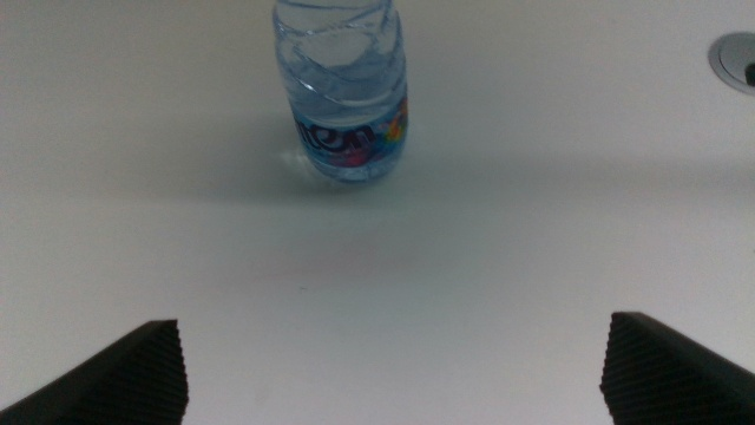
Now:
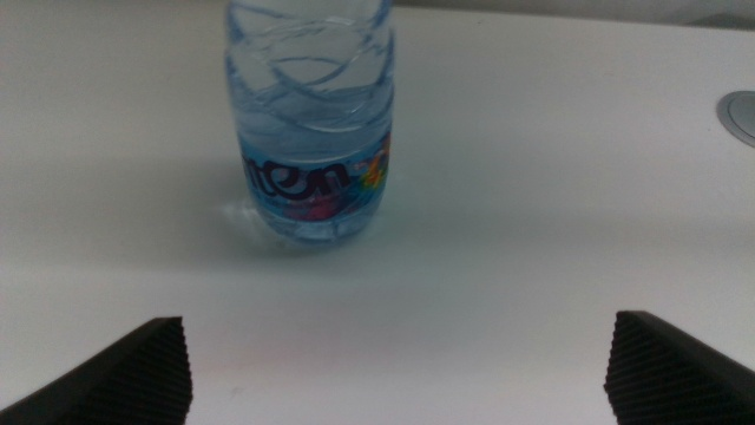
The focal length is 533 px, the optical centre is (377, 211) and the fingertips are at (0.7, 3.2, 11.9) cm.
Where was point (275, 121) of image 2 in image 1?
[316, 96]
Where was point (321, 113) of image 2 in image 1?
[349, 90]
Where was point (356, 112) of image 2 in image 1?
[376, 87]
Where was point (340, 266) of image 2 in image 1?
[372, 200]
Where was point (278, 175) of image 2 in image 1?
[321, 134]
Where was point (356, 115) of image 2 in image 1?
[376, 89]
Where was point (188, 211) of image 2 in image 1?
[256, 159]
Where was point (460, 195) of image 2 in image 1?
[470, 141]
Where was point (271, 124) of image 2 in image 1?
[314, 98]
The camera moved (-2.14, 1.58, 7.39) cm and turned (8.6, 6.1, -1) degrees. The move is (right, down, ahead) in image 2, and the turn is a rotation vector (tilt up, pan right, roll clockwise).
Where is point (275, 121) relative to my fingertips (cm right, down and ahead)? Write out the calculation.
Same point in image 1: (316, 96)
Lens distortion: small
Without the rotation = (316, 96) rotated by (-8.6, -6.1, 1) degrees = (261, 175)
Parallax in y = 175 − 121 = 54 px
Pixels from centre = 175 − 211 = -36 px
Depth = (focal length × move down − pixels from centre × move ahead) ÷ parallax = (533 × 1.58 − (-36) × 7.39) ÷ 54 = (842.14 − (-266.04)) ÷ 54 = 1108.18 ÷ 54 = 20.5 cm
Right of the camera = (x − centre x) × depth ÷ focal length = (275 − 377) × 20.5 ÷ 533 = -3.9 cm
Down from the camera = (y − centre y) × depth ÷ focal length = (121 − 211) × 20.5 ÷ 533 = -3.5 cm
Offset = (right, down, depth) − fingertips = (-3.9, -3.5, 20.5) − (0.7, 3.2, 11.9) = (-4.6, -6.7, 8.6) cm
Between the fingers? no
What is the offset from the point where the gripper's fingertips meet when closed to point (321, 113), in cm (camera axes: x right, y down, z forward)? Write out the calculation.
Same point in image 1: (349, 90)
Lens distortion: small
Without the rotation = (349, 90) rotated by (-8.6, -6.1, 1) degrees = (294, 170)
Parallax in y = 170 − 113 = 57 px
Pixels from centre = 170 − 211 = -41 px
Depth = (focal length × move down − pixels from centre × move ahead) ÷ parallax = (533 × 1.58 − (-41) × 7.39) ÷ 57 = (842.14 − (-302.99)) ÷ 57 = 1145.13 ÷ 57 = 20.1 cm
Right of the camera = (x − centre x) × depth ÷ focal length = (321 − 377) × 20.1 ÷ 533 = -2.1 cm
Down from the camera = (y − centre y) × depth ÷ focal length = (113 − 211) × 20.1 ÷ 533 = -3.7 cm
Offset = (right, down, depth) − fingertips = (-2.1, -3.7, 20.1) − (0.7, 3.2, 11.9) = (-2.8, -6.9, 8.2) cm
Between the fingers? no
